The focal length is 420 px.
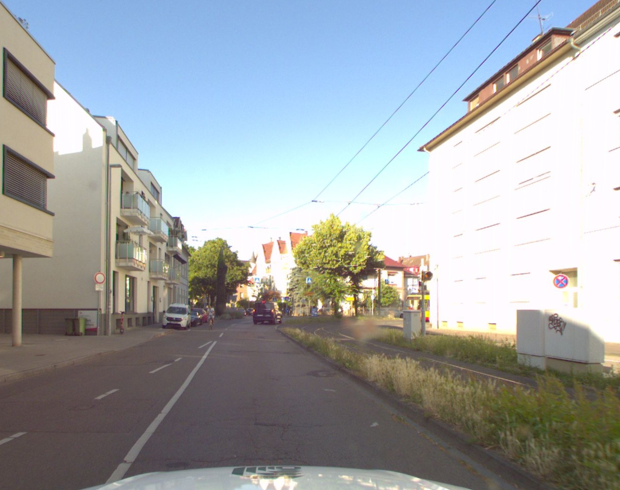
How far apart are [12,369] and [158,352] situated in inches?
205

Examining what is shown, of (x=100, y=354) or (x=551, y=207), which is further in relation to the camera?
(x=551, y=207)

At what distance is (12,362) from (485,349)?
1293 cm

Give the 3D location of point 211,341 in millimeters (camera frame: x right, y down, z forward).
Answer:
(-4527, 4319, 18468)

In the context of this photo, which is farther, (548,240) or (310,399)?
(548,240)

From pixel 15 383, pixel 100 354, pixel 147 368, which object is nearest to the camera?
pixel 15 383

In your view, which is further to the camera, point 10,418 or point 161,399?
point 161,399

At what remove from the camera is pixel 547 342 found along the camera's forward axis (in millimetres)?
10093

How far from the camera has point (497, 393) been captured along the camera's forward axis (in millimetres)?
4863

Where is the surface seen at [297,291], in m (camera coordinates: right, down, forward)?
(-2.66, 8.76, 79.68)

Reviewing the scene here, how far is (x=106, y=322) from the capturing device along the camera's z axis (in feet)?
67.0

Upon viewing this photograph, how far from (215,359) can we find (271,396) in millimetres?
5408

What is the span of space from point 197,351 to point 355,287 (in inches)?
1574

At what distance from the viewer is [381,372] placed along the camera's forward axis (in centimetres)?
820

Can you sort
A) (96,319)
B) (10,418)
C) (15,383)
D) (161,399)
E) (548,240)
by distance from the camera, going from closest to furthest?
(10,418), (161,399), (15,383), (96,319), (548,240)

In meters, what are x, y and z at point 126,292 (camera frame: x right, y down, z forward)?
(-11.67, 2.94, 25.46)

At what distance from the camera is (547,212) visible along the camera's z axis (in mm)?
22766

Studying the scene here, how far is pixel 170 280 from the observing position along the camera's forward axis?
123ft

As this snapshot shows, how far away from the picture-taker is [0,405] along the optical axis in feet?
20.5

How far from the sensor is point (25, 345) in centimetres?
1487

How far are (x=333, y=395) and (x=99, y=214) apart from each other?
17924 millimetres

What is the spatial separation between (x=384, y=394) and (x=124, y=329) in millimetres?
21289

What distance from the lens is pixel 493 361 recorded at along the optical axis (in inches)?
455
